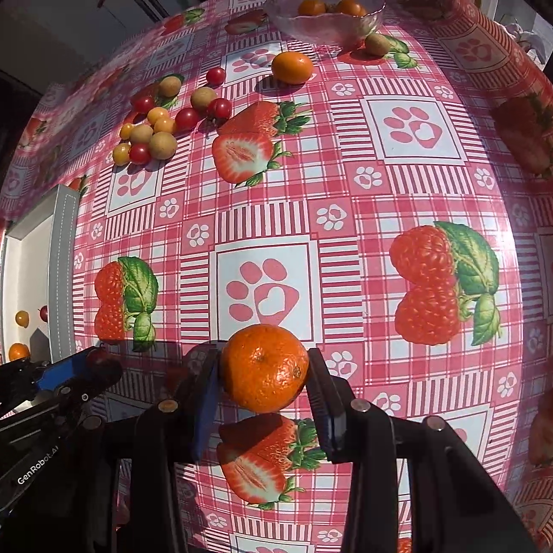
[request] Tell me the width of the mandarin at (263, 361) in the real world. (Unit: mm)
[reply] 36
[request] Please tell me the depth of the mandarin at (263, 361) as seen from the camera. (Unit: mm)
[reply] 99
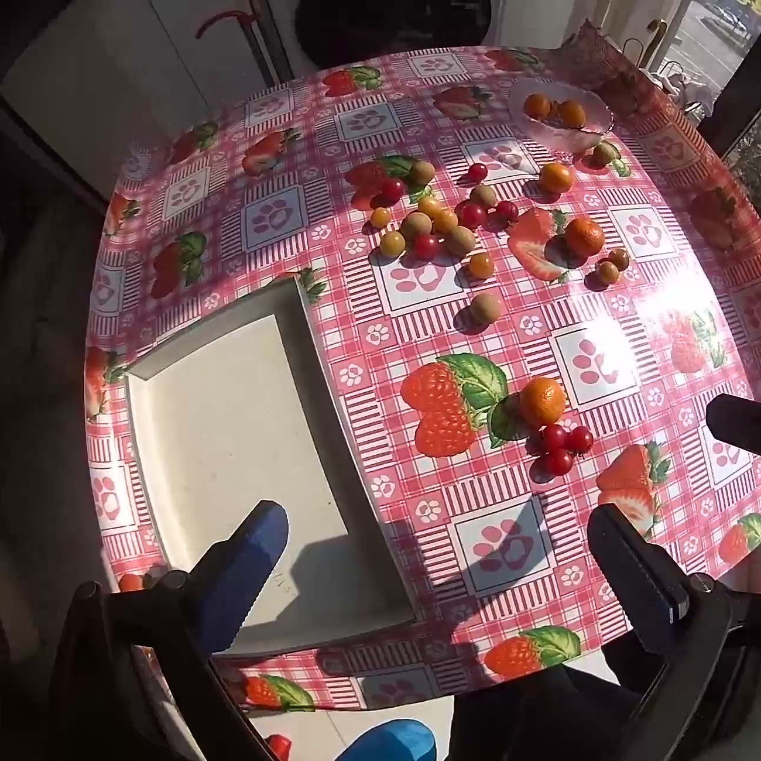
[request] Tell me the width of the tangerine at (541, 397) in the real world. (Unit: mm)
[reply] 38
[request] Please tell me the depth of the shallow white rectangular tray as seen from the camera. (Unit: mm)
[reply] 289
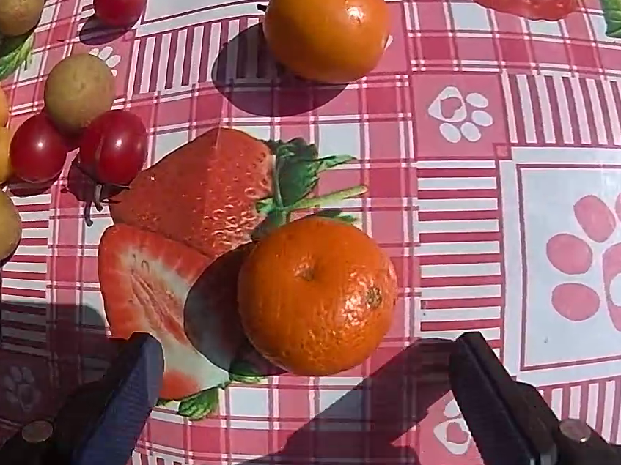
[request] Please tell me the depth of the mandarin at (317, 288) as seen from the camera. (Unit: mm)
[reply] 99
